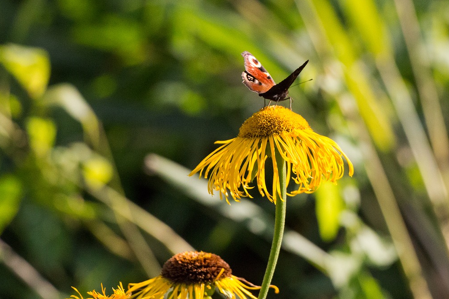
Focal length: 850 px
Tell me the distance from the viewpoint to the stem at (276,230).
Roughly 0.347 metres

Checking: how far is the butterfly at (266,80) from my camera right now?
Roughly 0.423 metres

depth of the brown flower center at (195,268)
Roughly 0.362 metres

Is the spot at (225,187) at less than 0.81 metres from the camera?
Yes

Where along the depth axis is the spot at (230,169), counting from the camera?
Roughly 0.382 metres

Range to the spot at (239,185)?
Roughly 0.381 metres

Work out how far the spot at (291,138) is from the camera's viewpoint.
Roughly 0.387 metres

